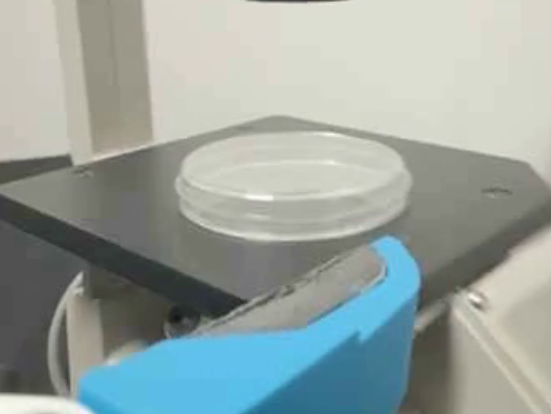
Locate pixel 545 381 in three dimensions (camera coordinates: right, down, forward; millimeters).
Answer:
(79, 51, 213)

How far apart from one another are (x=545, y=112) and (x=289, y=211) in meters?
0.258

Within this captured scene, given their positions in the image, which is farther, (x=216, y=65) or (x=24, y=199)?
(x=216, y=65)

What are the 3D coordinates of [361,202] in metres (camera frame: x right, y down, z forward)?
(0.030, -0.001, 0.251)

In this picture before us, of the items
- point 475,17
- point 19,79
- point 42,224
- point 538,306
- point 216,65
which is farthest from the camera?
point 19,79

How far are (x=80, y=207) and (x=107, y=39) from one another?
0.120 metres

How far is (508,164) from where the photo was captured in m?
0.318

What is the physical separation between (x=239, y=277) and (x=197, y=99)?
0.454 metres

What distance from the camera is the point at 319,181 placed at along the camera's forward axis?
0.859ft

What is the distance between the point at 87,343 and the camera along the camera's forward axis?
362 mm

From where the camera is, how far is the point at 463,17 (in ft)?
1.502

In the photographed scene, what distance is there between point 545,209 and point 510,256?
0.113ft

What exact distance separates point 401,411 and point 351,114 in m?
0.329

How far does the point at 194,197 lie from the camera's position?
268mm

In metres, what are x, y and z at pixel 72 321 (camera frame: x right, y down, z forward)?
(-0.098, 0.055, 0.362)

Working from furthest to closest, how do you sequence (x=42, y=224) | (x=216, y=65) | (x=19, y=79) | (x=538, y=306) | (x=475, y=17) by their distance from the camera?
1. (x=19, y=79)
2. (x=216, y=65)
3. (x=475, y=17)
4. (x=42, y=224)
5. (x=538, y=306)

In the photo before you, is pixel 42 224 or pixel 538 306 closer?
pixel 538 306

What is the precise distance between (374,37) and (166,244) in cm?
31.0

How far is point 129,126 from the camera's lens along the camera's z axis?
39.6 centimetres

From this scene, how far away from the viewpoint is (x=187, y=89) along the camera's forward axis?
0.662 m

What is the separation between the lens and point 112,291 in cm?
34.9

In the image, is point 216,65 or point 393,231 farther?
point 216,65

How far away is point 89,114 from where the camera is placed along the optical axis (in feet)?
1.239
